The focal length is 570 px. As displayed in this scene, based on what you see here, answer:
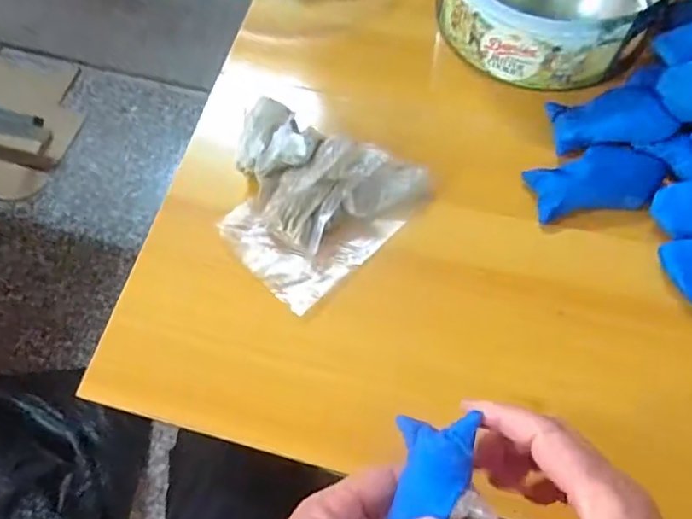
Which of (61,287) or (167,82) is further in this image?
(167,82)

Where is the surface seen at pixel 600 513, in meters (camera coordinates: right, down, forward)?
(0.106, 0.106, 0.247)

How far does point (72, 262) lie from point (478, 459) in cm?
89.3

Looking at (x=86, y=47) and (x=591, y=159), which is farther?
(x=86, y=47)

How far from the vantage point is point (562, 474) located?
260 millimetres

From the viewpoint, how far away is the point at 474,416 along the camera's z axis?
11.43 inches

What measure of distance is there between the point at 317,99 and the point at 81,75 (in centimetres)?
87.5

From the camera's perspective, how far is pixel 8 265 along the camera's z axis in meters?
1.006

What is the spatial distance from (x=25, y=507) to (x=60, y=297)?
438 millimetres

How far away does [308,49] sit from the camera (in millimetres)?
553

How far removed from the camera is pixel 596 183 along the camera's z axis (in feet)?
1.450

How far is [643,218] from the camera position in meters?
0.438

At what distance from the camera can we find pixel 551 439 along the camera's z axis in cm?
26.7

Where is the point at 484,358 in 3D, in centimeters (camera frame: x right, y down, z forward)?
(10.9, 7.8, 46.0)

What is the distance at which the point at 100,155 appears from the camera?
1100mm

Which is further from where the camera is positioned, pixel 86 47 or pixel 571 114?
pixel 86 47

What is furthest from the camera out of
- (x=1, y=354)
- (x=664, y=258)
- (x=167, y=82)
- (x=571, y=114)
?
(x=167, y=82)

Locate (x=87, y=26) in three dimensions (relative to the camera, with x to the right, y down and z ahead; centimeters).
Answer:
(-56.5, -51.0, 122.6)

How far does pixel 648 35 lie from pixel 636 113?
67 mm

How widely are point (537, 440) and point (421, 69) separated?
0.397 m

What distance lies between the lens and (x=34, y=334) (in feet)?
3.108

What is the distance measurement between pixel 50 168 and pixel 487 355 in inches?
38.14

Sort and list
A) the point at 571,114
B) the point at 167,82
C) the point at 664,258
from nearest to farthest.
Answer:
the point at 664,258, the point at 571,114, the point at 167,82
